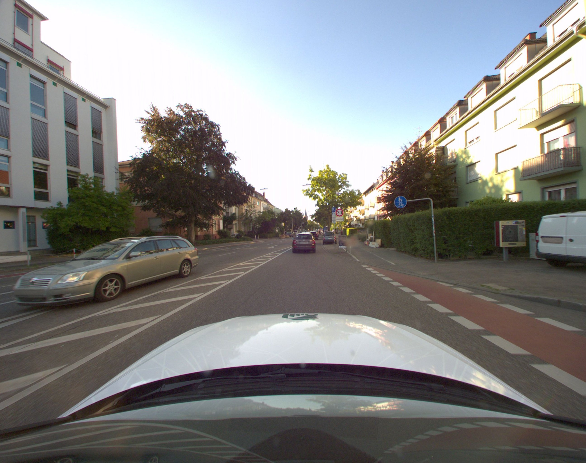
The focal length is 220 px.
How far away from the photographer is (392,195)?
832 inches

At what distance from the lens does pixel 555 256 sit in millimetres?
6920

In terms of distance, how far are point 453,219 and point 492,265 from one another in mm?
2382

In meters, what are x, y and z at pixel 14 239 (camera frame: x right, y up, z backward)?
(-23.21, -0.78, -17.98)

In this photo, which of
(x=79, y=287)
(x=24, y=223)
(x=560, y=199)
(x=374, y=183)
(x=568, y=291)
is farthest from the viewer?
(x=374, y=183)

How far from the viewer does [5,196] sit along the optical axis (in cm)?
1667

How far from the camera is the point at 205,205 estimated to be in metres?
24.4

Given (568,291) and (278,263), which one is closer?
(568,291)

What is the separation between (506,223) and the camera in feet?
28.3

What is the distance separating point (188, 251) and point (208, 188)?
20605mm

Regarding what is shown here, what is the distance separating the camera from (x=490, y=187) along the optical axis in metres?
16.0

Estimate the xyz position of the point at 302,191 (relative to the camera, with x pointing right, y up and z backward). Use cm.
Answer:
(84, 594, -3442)

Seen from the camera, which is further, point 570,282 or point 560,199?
point 560,199

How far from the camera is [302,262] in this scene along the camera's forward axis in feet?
36.3

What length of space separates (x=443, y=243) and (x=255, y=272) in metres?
8.61

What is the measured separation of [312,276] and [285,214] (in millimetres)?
54959

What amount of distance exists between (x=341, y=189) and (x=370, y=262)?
20276 millimetres

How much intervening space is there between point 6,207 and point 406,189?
3386 centimetres

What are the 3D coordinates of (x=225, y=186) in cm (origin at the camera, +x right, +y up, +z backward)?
(-839, 511, -2585)

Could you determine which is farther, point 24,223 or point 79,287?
point 24,223

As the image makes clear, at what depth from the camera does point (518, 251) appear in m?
11.1

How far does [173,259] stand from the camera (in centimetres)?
723

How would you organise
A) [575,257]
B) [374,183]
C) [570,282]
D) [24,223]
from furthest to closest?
[374,183] → [24,223] → [575,257] → [570,282]
